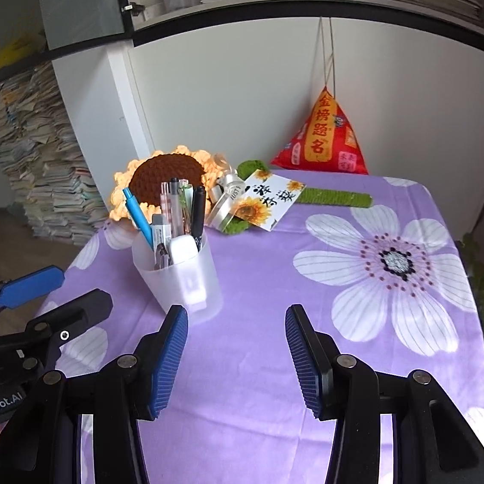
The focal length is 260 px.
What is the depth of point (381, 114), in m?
0.518
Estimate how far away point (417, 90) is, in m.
0.442
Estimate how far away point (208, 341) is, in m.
0.255
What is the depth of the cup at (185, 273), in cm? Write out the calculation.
Real size ≈ 6.5 cm
Edge pixels: (146, 283), (214, 266)
Size in the image = √((214 − 146)² + (283 − 266)²) = 70 px
Depth = focal length × real size ÷ size in the image = 260 × 6.5 ÷ 70 = 24.1 cm
